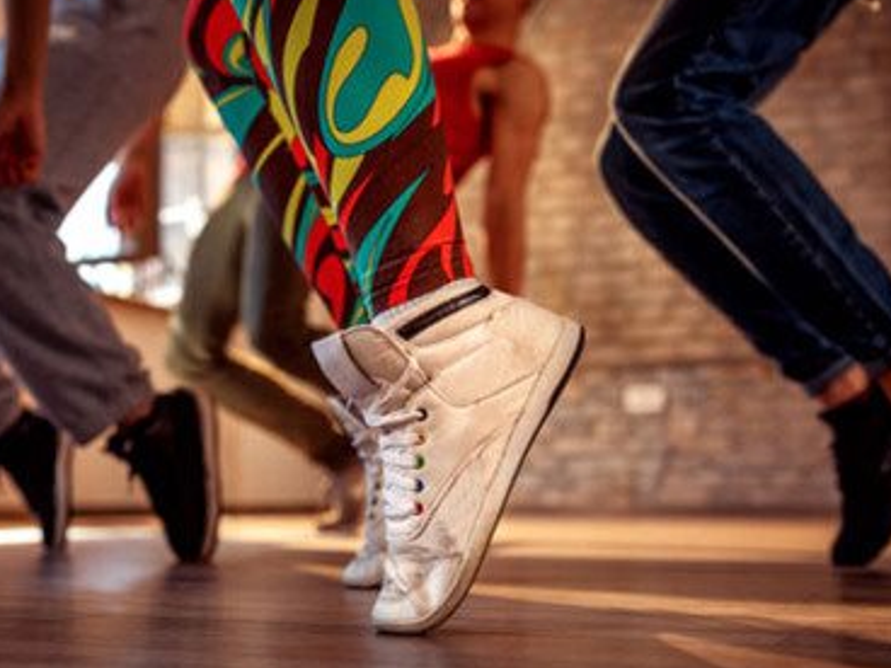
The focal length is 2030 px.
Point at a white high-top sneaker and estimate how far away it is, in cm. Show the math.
Position in the image: (449, 429)
Endpoints: (410, 632), (475, 281)
Size in pixels = √((475 − 410)² + (632 − 281)²) = 357 px
Physical size ≈ 25.4 cm
Distance from the camera = focal length × physical size / size in pixels = 2030 × 25.4 / 357 = 144.4 cm
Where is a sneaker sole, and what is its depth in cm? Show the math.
Position in the image: (507, 475)
Endpoints: (422, 632), (582, 327)
Size in pixels = √((582 − 422)² + (632 − 327)²) = 344 px
Physical size ≈ 24.9 cm
Distance from the camera = focal length × physical size / size in pixels = 2030 × 24.9 / 344 = 146.9 cm
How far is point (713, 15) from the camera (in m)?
1.961
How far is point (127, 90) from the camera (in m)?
2.298
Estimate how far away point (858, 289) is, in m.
1.910
